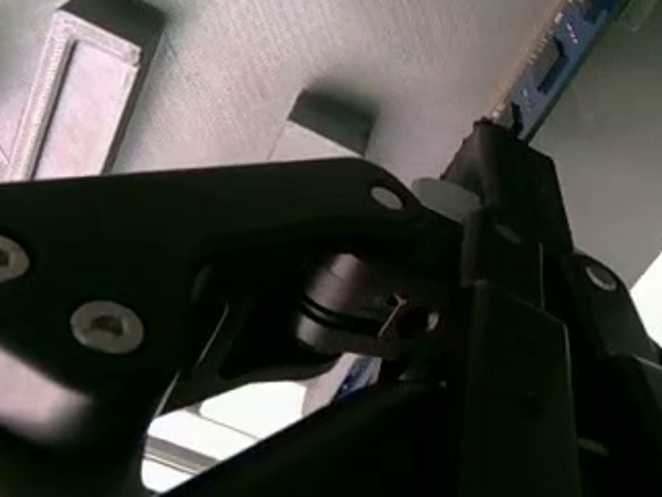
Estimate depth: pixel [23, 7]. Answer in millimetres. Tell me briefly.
170 millimeters, roughly.

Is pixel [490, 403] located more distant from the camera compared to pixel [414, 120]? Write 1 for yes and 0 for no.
0

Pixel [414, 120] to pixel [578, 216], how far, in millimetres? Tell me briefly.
It's about 44 millimeters.

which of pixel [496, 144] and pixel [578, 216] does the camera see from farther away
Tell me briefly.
pixel [578, 216]

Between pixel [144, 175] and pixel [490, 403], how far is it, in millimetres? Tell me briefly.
~50 millimeters

